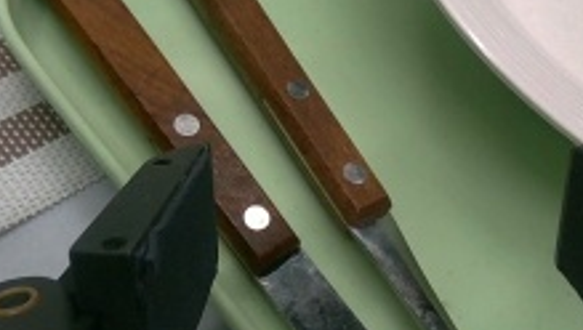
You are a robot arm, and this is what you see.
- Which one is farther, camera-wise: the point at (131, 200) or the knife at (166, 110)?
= knife at (166, 110)
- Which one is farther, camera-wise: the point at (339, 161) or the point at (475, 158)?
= point at (475, 158)
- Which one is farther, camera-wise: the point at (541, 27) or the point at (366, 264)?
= point at (541, 27)
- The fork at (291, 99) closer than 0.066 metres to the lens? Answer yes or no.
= No.
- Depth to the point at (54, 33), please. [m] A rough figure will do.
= 0.15
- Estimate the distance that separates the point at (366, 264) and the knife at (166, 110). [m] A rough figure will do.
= 0.06
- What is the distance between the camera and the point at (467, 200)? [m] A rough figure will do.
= 0.16
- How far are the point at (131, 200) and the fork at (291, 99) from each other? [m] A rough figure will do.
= 0.07
